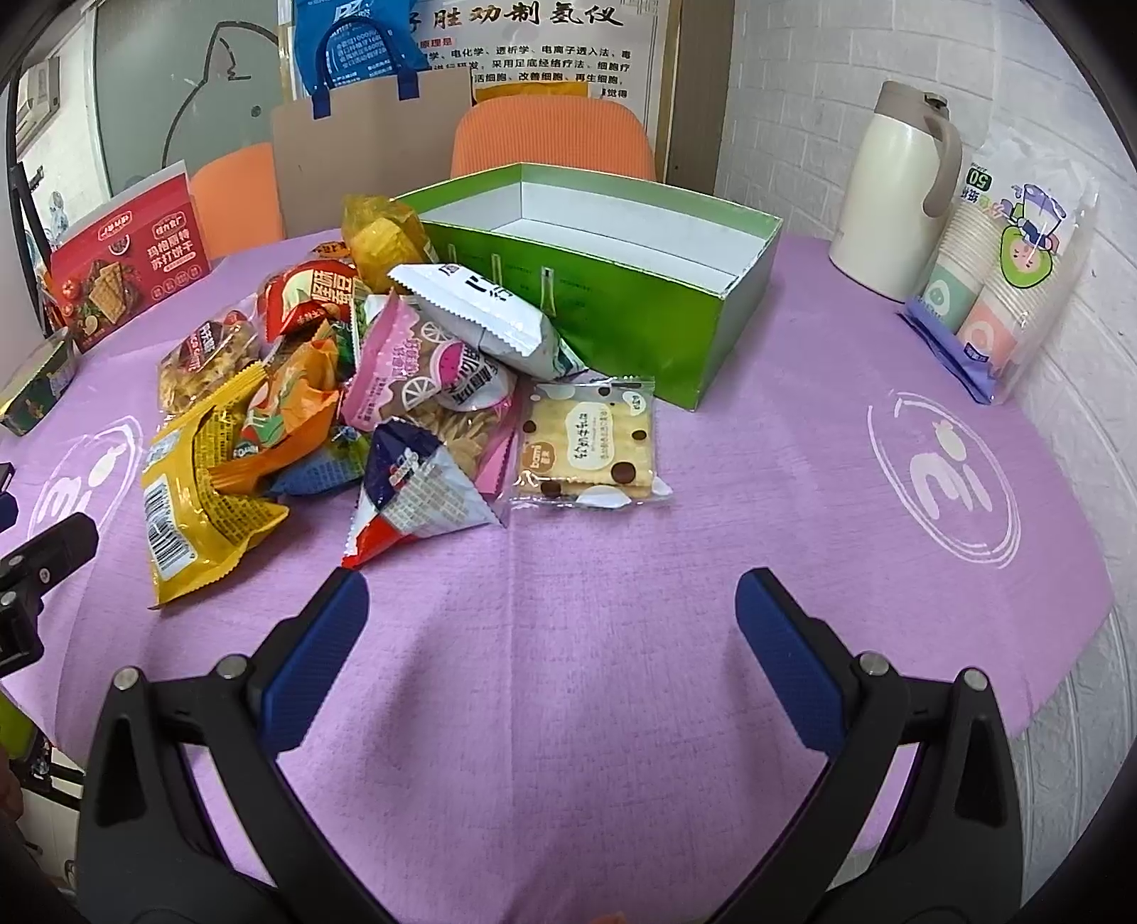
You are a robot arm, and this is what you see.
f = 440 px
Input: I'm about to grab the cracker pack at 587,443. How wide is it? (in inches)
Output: 2.2
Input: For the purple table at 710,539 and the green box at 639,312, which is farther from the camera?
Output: green box
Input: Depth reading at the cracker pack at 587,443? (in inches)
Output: 7.1
